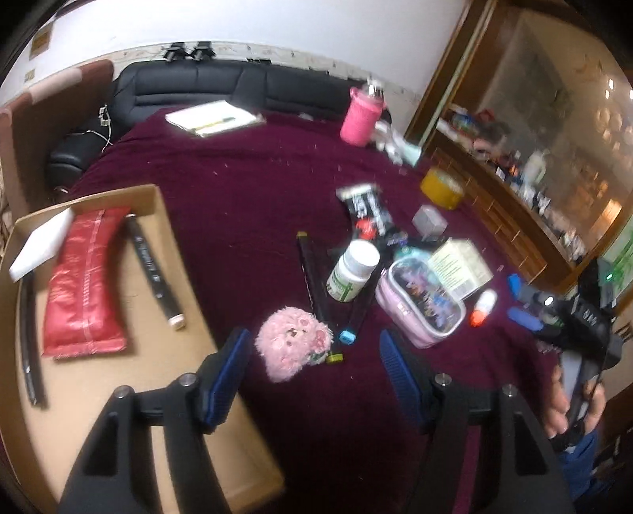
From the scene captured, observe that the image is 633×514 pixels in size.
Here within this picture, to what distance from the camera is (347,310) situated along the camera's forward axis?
23.6 cm

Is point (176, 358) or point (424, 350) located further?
point (424, 350)

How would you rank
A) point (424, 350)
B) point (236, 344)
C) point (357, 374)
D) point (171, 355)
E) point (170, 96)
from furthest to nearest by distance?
point (170, 96) > point (424, 350) > point (357, 374) > point (171, 355) > point (236, 344)

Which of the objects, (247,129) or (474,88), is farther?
(474,88)

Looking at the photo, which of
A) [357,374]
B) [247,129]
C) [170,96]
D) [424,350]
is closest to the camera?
[357,374]

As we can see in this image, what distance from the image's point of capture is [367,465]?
14.2cm

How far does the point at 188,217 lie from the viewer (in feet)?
0.831

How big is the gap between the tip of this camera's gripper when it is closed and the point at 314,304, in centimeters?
9.1

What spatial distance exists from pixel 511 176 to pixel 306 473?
4.294 ft

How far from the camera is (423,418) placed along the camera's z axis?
61 mm

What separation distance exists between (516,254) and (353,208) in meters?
1.006

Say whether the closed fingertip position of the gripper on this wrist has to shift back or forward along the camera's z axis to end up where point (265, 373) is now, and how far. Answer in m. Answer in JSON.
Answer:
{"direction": "forward", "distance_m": 0.044}

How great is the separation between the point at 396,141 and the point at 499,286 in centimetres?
46.5

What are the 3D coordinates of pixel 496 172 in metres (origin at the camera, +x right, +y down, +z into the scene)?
(0.888, -0.462, 0.886)

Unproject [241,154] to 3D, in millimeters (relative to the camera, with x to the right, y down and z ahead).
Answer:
(-130, -196, 381)

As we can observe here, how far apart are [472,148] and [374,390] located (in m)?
1.493

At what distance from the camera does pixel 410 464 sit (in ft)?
0.478

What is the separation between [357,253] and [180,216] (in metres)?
0.205

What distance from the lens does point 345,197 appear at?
33.2 centimetres

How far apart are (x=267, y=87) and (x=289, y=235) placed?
4.362ft

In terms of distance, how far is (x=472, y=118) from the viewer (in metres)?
0.971

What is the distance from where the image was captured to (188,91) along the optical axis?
963 millimetres

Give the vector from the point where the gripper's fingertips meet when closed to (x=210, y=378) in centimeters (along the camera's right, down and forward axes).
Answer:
(-3.7, 0.5, -5.7)

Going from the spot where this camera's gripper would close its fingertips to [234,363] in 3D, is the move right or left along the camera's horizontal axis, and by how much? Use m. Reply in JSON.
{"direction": "left", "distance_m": 0.032}

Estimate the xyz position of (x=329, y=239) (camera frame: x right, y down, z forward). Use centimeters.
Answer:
(1.7, -3.3, 30.0)

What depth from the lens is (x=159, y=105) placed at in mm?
935
